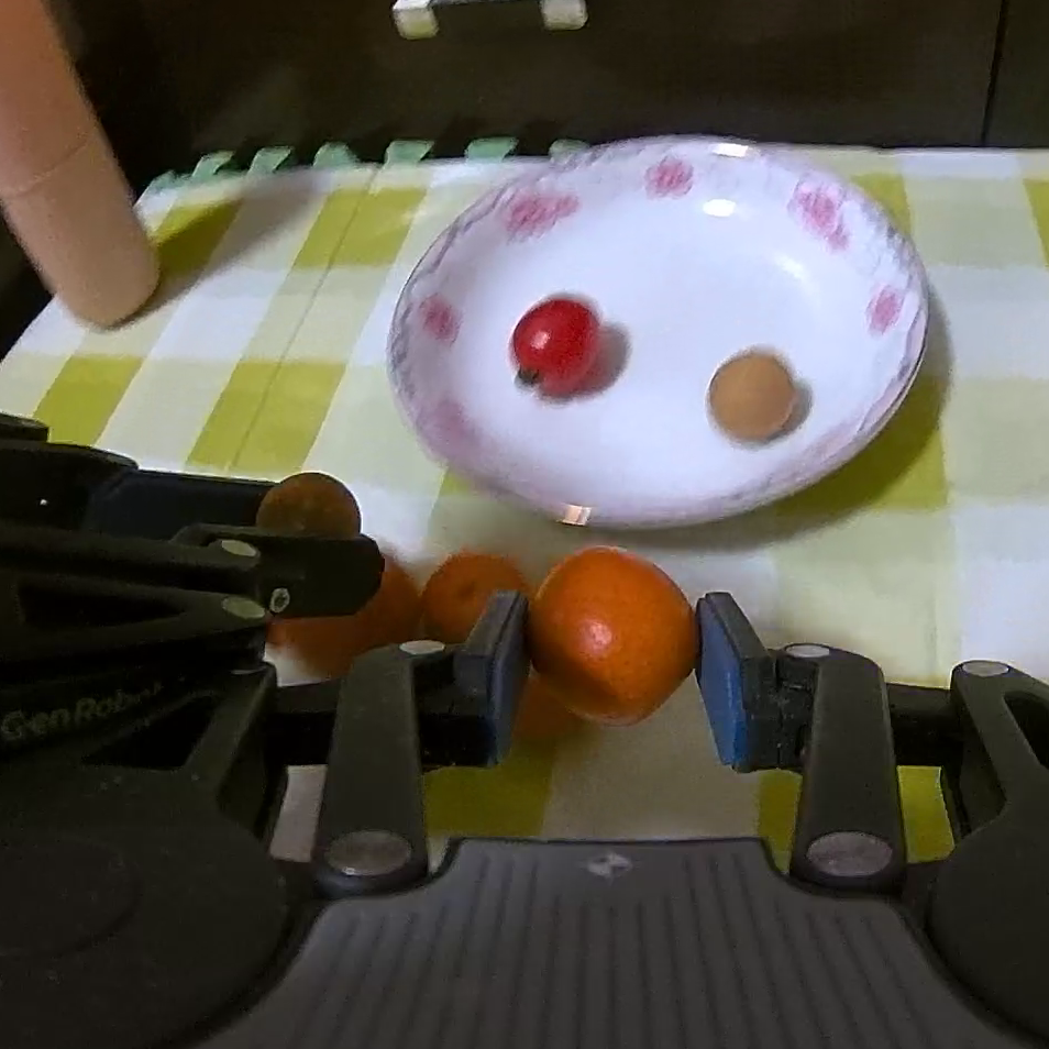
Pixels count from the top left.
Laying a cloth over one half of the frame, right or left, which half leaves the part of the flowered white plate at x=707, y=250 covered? right
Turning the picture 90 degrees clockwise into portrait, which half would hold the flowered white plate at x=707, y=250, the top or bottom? bottom
